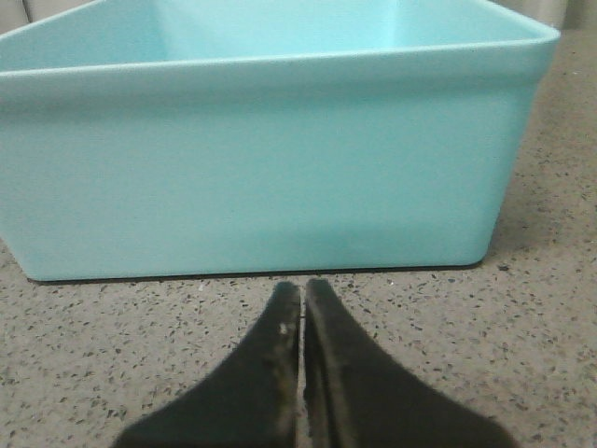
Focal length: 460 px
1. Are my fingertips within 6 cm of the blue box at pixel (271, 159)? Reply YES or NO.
NO.
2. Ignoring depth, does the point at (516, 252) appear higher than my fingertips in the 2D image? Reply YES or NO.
YES.
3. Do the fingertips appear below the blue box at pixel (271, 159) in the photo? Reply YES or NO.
YES.
